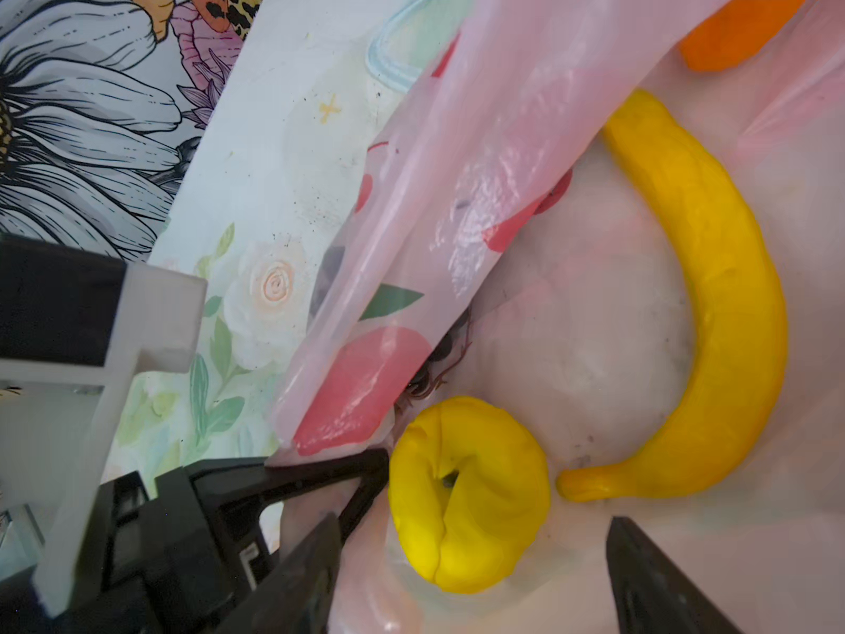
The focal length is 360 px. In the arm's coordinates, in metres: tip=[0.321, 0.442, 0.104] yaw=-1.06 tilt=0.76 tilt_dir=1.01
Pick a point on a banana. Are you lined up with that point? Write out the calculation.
Banana: pixel (712, 307)
Where the gripper would land if lowered straight down: (518, 497)
Offset right in the picture ≈ 0.072 m
Offset up in the picture ≈ 0.065 m
Picture right, in the arm's axes = (cos(yaw), sin(yaw)) = (cos(-1.06), sin(-1.06)) = (0.489, -0.872)
Picture up, in the arm's axes = (-sin(yaw), cos(yaw)) = (0.872, 0.489)
Move = offset right * picture right + offset up * picture up = 0.072 * (0.489, -0.872) + 0.065 * (0.872, 0.489) = (0.092, -0.031) m
Goal = tip + move = (0.321, 0.442) + (0.092, -0.031) = (0.413, 0.411) m
Length of the move = sqrt(0.092^2 + (-0.031)^2) = 0.097 m
Lined up (within 0.02 m)? 0.097 >= 0.02, so no
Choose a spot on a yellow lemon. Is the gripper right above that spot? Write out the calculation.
Yellow lemon: pixel (466, 494)
Where the gripper would land if lowered straight down: (518, 497)
Offset right in the picture ≈ -0.019 m
Offset up in the picture ≈ 0.000 m
Picture right, in the arm's axes = (cos(yaw), sin(yaw)) = (cos(-1.06), sin(-1.06)) = (0.489, -0.872)
Picture up, in the arm's axes = (-sin(yaw), cos(yaw)) = (0.872, 0.489)
Move = offset right * picture right + offset up * picture up = -0.019 * (0.489, -0.872) + 0.000 * (0.872, 0.489) = (-0.009, 0.017) m
Goal = tip + move = (0.321, 0.442) + (-0.009, 0.017) = (0.312, 0.459) m
Length of the move = sqrt((-0.009)^2 + 0.017^2) = 0.019 m
Lined up (within 0.02 m)? 0.019 < 0.02, so yes
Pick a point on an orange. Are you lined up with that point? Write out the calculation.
Orange: pixel (734, 33)
Where the gripper would land if lowered straight down: (518, 497)
Offset right in the picture ≈ 0.090 m
Offset up in the picture ≈ 0.172 m
Picture right, in the arm's axes = (cos(yaw), sin(yaw)) = (cos(-1.06), sin(-1.06)) = (0.489, -0.872)
Picture up, in the arm's axes = (-sin(yaw), cos(yaw)) = (0.872, 0.489)
Move = offset right * picture right + offset up * picture up = 0.090 * (0.489, -0.872) + 0.172 * (0.872, 0.489) = (0.194, 0.006) m
Goal = tip + move = (0.321, 0.442) + (0.194, 0.006) = (0.515, 0.448) m
Length of the move = sqrt(0.194^2 + 0.006^2) = 0.194 m
Lined up (within 0.02 m)? 0.194 >= 0.02, so no
